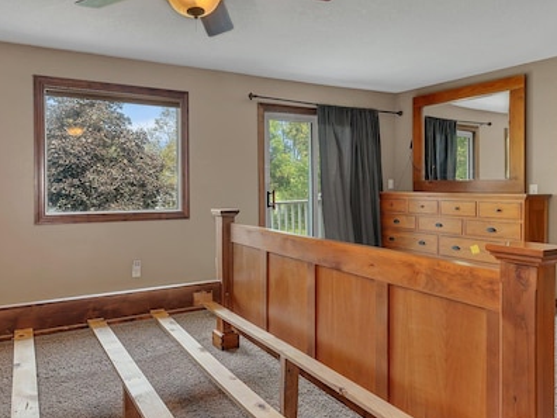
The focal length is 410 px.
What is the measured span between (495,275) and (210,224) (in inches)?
122

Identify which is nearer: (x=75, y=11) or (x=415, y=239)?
(x=75, y=11)

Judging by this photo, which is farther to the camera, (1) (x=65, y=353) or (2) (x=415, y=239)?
(2) (x=415, y=239)

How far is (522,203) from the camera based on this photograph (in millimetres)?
3919

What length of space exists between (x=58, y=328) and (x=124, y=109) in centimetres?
237

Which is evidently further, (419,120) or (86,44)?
(419,120)

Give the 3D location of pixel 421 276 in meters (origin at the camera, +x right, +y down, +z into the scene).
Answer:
(0.52, 0.25, 1.63)

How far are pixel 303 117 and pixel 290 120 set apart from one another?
0.53ft

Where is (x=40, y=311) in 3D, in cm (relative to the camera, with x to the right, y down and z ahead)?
(-113, 48, 186)

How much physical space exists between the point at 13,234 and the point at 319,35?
117 inches

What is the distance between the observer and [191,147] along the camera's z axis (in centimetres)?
401

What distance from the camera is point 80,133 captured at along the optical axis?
3.48m

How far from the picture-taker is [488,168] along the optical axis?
182 inches

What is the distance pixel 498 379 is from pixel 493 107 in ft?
12.6

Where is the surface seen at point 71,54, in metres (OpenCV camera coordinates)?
(-1.82, -1.35, 3.35)

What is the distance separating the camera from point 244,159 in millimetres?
4367

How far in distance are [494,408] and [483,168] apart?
147 inches

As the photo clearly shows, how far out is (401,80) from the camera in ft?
15.9

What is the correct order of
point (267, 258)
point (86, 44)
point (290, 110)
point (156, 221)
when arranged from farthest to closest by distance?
point (290, 110) → point (156, 221) → point (86, 44) → point (267, 258)

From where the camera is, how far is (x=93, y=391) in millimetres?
2253

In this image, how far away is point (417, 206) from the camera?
4825mm

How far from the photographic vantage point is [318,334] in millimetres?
2134

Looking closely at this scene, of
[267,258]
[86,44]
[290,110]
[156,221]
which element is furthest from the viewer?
[290,110]
